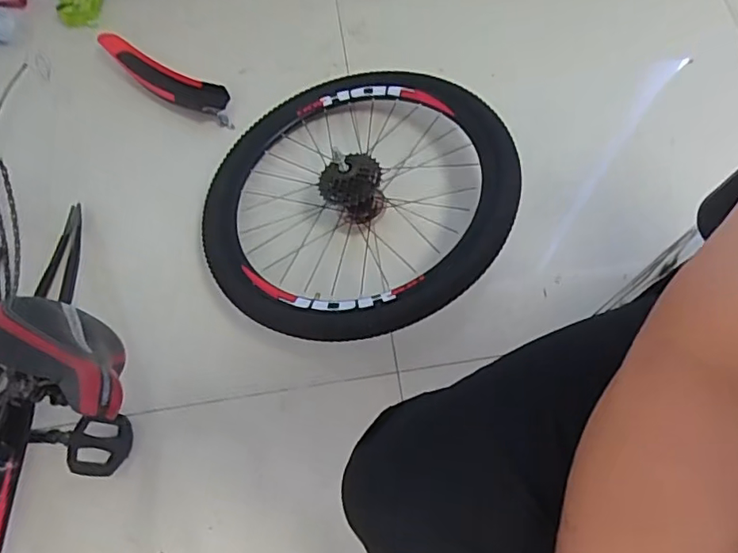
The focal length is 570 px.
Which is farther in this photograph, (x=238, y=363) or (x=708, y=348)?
(x=238, y=363)

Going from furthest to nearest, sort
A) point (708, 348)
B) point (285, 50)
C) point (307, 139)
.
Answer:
point (285, 50) → point (307, 139) → point (708, 348)

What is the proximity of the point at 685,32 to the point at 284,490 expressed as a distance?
4.551 ft

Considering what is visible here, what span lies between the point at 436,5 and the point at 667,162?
25.72 inches

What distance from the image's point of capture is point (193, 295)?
1.010 m

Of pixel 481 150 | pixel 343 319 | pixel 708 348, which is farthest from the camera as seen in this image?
pixel 481 150

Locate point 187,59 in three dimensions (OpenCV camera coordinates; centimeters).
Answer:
(-32.7, -39.1, 103.9)

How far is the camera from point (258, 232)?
3.065 feet

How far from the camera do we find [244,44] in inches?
41.58

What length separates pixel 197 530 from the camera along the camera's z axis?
0.835 m

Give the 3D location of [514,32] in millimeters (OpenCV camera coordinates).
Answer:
(344, -574, 1338)

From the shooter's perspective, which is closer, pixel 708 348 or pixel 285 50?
pixel 708 348

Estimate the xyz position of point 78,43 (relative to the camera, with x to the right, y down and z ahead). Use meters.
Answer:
(-0.528, -0.423, 1.052)

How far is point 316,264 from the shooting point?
1.022 meters

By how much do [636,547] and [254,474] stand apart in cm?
65.5

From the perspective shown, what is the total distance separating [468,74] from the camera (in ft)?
4.834

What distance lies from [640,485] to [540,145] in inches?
62.17

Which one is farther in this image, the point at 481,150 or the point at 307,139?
the point at 307,139

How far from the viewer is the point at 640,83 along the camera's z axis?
155.7cm

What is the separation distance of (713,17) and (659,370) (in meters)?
1.454

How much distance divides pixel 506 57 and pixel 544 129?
0.324 metres

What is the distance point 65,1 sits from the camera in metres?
1.107

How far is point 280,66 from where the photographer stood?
109.1 cm
